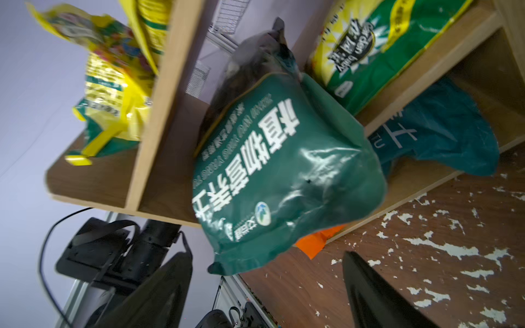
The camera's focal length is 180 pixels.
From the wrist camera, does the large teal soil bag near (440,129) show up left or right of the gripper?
right
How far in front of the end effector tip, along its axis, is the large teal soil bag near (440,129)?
12.4 cm
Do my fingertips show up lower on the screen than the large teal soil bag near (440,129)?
yes
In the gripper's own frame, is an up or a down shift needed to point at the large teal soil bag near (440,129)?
up
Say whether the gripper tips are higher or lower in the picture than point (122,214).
lower
